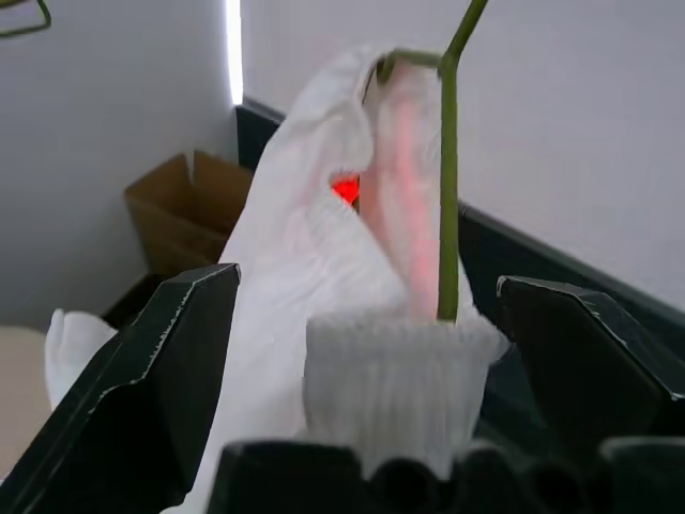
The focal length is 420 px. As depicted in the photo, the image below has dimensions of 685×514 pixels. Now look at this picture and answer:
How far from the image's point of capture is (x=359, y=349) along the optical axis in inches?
3.39

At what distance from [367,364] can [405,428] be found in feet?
0.051

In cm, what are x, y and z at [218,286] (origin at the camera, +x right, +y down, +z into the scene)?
(-2.4, 0.6, 8.7)

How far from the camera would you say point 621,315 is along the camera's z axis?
0.071 metres

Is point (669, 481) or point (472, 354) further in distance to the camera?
point (472, 354)

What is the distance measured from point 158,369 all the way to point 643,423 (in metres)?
0.070

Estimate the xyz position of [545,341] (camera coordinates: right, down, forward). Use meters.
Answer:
(0.041, 0.017, 0.083)

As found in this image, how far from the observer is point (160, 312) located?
0.070m

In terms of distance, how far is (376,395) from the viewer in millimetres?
86

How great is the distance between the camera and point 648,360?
6.2cm

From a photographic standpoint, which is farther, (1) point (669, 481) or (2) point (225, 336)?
(2) point (225, 336)

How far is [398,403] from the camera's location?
0.087 m

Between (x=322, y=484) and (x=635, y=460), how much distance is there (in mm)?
38

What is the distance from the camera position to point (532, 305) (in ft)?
0.288

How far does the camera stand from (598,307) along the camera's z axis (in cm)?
7.2

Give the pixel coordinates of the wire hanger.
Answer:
[448,182]

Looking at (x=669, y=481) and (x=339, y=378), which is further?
(x=339, y=378)
